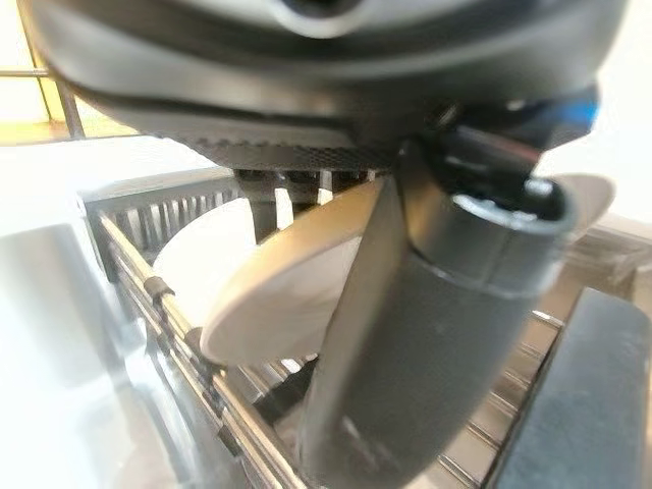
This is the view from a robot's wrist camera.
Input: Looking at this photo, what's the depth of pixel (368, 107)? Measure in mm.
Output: 50 millimetres.
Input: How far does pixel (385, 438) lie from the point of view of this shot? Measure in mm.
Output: 71 millimetres.
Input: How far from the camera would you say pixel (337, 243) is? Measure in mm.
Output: 87 millimetres.
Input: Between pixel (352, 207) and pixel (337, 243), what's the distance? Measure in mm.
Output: 11 millimetres.
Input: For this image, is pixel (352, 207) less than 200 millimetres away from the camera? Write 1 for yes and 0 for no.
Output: 1
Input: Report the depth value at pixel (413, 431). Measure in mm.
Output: 69 millimetres.
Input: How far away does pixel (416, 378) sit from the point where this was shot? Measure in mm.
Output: 63 millimetres.
